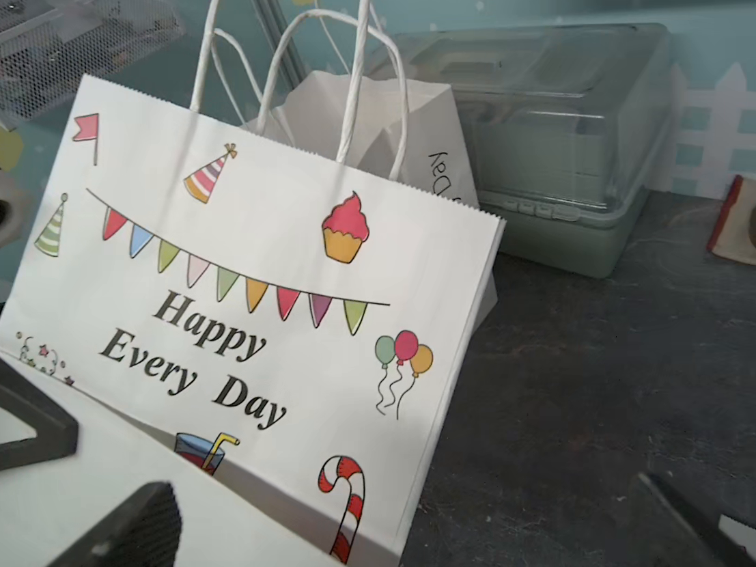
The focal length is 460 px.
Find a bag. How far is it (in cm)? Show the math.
Position in the image: (246, 292)
Endpoints: (60, 148), (481, 293)
Size in the image = √((481 − 60)² + (293 − 148)²) = 445 px
Real size ≈ 20.5 cm
Distance from the camera = focal length × real size ÷ size in the image = 460 × 20.5 ÷ 445 = 21.2 cm
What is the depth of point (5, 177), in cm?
22.2
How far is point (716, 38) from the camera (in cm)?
52.1
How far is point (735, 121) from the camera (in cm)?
55.8
